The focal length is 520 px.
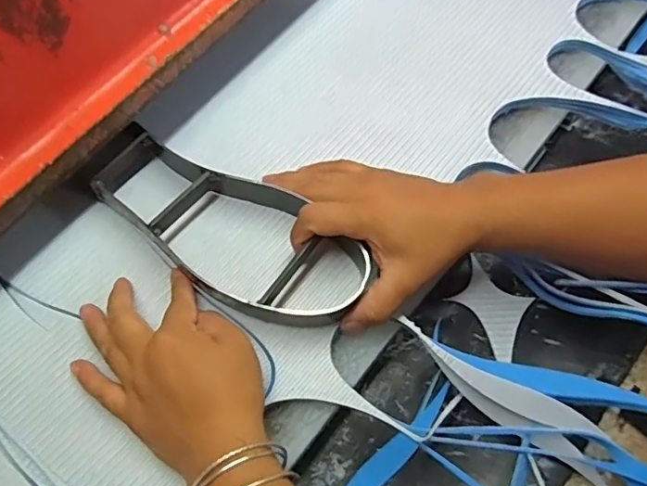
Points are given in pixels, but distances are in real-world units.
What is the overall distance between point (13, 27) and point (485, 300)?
1.264ft

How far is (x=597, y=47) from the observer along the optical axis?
20.30 inches

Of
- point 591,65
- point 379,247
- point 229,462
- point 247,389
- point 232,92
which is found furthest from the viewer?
point 591,65

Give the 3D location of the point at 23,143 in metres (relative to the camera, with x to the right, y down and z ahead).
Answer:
(-0.203, -0.067, 0.339)

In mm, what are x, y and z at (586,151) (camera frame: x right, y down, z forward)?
(241, -83, 521)

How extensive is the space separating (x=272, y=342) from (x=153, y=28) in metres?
0.251

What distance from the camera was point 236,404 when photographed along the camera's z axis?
303 millimetres

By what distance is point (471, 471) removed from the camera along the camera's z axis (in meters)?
0.377

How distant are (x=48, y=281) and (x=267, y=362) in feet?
0.591

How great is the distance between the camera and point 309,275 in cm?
40.0

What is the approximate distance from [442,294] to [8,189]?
1.100ft

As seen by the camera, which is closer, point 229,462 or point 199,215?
point 229,462

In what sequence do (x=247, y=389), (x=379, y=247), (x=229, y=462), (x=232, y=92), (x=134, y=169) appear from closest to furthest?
(x=229, y=462) → (x=247, y=389) → (x=379, y=247) → (x=134, y=169) → (x=232, y=92)

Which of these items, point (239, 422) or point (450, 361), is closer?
point (239, 422)

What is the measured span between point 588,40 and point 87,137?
44.9cm

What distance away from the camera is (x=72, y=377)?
1.164 ft

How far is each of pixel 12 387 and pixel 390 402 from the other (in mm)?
277

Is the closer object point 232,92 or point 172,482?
point 172,482

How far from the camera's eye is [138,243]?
1.333ft

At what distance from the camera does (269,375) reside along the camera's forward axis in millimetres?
363

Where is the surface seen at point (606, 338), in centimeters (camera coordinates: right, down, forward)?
(21.3, 7.4, 42.1)

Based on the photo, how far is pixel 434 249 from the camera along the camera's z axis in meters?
0.366

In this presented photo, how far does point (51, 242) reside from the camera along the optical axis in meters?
0.393
